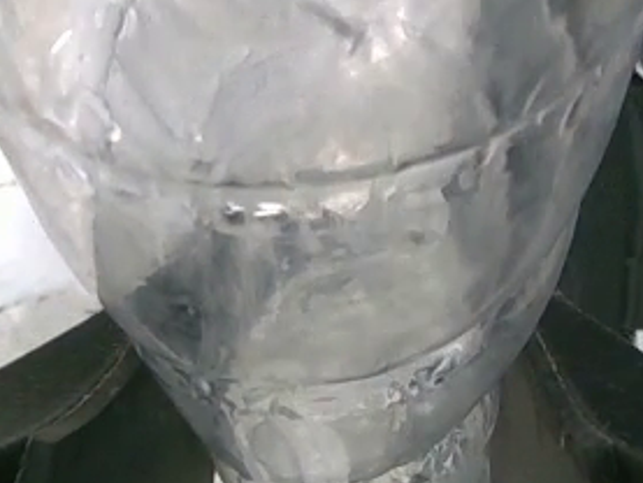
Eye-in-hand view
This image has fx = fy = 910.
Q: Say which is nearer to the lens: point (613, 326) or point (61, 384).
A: Point (61, 384)
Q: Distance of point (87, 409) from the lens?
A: 8.4 cm
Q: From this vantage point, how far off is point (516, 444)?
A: 10.4 cm
